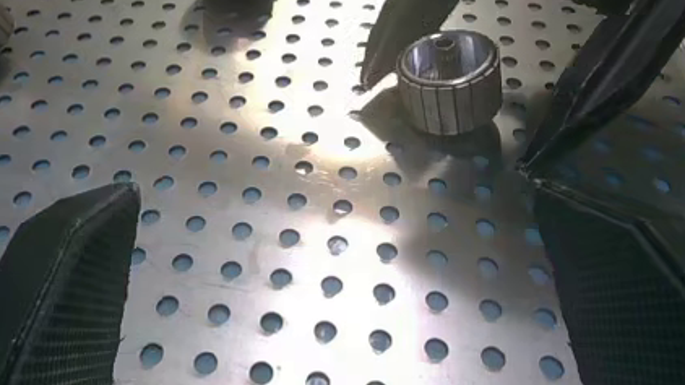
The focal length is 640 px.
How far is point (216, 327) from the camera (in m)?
0.176
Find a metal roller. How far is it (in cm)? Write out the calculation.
Location: (448, 72)
Endpoints: (449, 31), (449, 134)
Size in the image = 134 - 31 = 103 px
Physical size ~ 3.6 cm
Depth = focal length * physical size / size in the image = 640 * 3.6 / 103 = 22.4 cm
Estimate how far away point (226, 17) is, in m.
0.284
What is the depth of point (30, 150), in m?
0.226
